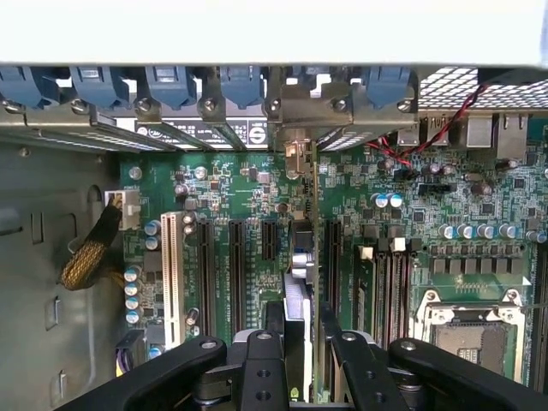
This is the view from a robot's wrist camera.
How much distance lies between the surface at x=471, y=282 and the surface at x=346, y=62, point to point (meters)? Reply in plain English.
The surface at x=471, y=282 and the surface at x=346, y=62 sit about 0.213 meters from each other.
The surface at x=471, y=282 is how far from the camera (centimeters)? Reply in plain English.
From the lens, the surface at x=471, y=282 is about 22.3 centimeters away.
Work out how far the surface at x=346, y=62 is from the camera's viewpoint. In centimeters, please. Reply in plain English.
The surface at x=346, y=62 sits 6.4 centimeters from the camera.
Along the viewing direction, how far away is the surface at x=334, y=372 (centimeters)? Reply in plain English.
Measured from the camera, the surface at x=334, y=372 is 10.3 centimeters away.
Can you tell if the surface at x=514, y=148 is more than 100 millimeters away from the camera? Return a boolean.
true
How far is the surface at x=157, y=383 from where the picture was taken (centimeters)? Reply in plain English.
Looking through the camera, the surface at x=157, y=383 is about 8.2 centimeters away.
